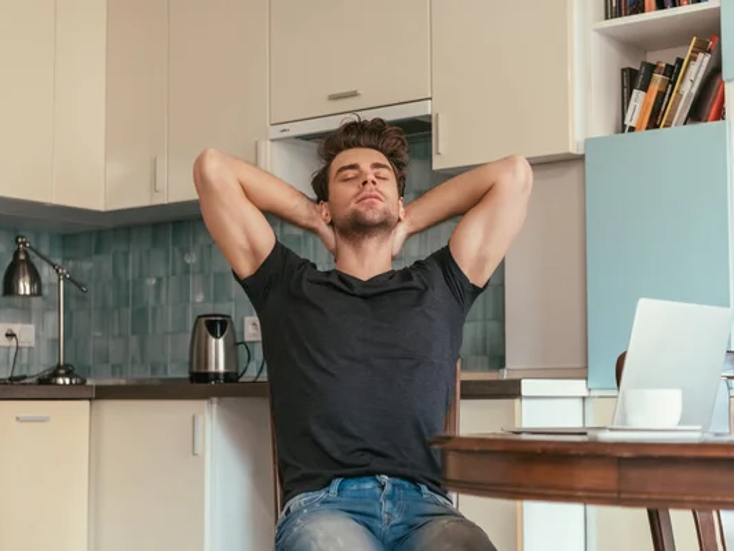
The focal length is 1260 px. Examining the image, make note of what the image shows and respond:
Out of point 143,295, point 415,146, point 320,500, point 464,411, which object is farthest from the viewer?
point 143,295

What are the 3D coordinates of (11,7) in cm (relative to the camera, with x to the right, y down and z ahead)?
(-119, -90, 423)

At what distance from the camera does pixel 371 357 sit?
7.88ft

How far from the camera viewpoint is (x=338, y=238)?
2634 mm

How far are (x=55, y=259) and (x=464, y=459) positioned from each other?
368cm

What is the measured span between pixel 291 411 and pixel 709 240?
50.2 inches

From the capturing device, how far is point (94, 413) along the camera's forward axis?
396 cm

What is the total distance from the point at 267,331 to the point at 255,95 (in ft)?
5.57

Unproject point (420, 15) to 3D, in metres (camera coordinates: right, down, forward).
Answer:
(0.16, -0.75, 3.65)

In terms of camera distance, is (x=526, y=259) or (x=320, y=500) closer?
(x=320, y=500)

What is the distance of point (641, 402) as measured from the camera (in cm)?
158

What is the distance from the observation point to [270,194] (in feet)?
8.81

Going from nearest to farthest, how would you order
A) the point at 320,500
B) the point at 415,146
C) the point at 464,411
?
the point at 320,500
the point at 464,411
the point at 415,146

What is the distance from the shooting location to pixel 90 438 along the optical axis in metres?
3.97

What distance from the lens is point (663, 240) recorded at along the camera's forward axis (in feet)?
10.6

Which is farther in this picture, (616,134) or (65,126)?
(65,126)

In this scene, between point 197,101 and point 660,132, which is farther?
point 197,101

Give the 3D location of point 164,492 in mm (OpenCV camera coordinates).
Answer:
(-597, 640, 3715)

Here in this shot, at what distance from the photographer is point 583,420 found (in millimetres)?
3276

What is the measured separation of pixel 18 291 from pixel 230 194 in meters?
1.94

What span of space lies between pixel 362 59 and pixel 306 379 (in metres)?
1.60

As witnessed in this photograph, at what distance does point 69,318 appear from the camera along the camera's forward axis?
4.98m

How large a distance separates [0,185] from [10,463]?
3.10 ft
